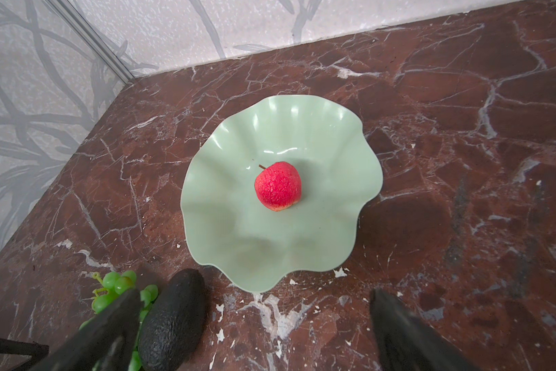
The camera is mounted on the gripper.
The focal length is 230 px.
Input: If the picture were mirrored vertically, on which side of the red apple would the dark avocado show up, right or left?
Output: Left
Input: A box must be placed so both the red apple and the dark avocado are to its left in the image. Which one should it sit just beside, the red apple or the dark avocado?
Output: The red apple
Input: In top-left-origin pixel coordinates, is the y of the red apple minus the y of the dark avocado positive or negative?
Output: Negative
